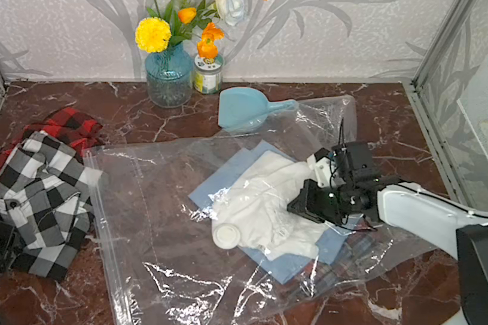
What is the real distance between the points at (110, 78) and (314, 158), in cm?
63.7
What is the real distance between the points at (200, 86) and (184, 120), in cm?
10.5
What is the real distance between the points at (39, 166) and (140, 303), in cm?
34.2
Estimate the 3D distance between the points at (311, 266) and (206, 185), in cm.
28.5
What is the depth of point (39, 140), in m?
0.941
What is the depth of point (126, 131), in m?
1.128
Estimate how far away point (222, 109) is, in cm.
117.4
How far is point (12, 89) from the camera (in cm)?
123.4
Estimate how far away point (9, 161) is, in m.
0.897
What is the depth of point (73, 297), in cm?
86.4
